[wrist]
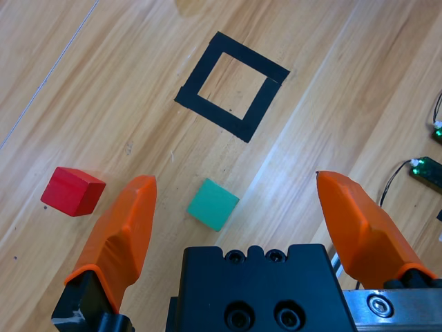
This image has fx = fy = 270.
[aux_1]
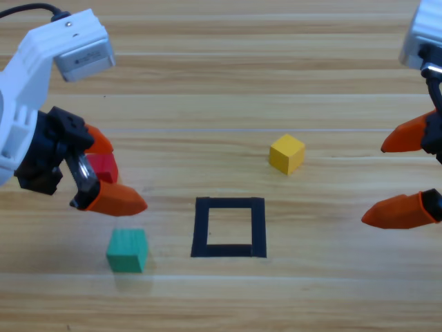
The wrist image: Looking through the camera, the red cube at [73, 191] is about 27.9 centimeters away.
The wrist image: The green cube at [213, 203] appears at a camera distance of 27.4 centimeters.
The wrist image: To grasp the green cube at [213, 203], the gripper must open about 4.0 centimeters.
